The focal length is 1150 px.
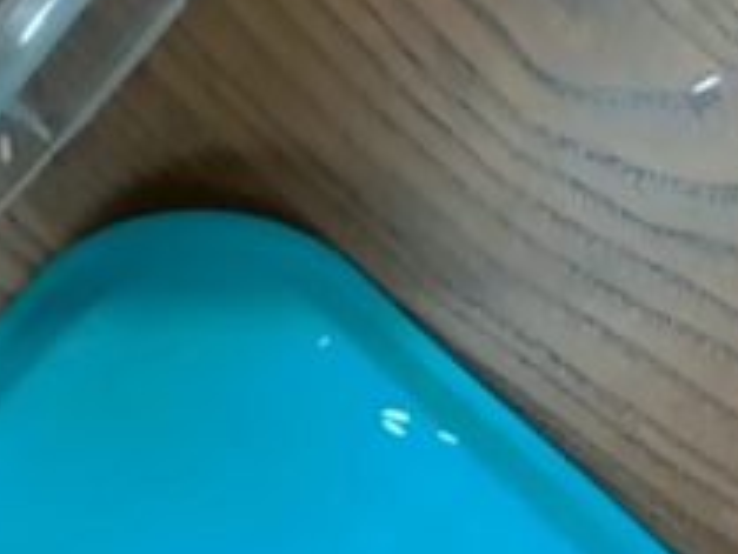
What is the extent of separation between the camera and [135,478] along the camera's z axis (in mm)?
264

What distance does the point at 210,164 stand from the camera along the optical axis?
250mm

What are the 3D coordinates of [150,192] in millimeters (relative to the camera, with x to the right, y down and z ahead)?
(-49, -19, 251)

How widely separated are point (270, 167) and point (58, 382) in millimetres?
69

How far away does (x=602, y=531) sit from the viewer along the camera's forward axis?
27.1 cm

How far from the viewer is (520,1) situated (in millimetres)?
245

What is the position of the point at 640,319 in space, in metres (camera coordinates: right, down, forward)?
(0.061, 0.010, 0.264)

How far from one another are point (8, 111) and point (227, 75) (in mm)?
47

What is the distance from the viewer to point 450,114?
0.25 metres

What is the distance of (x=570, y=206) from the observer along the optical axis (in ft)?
0.84

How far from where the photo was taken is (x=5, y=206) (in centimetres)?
24.9

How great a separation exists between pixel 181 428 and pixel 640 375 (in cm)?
10.6

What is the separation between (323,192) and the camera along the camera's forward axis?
253 mm

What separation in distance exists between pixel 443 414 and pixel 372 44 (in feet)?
0.28

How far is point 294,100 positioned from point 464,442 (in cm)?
8.7

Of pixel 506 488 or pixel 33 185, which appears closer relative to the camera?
pixel 33 185

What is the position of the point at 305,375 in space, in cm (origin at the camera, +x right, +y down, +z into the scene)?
(-1.5, 2.2, 26.0)

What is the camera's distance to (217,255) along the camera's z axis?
0.25 m

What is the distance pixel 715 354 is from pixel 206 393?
4.57 inches
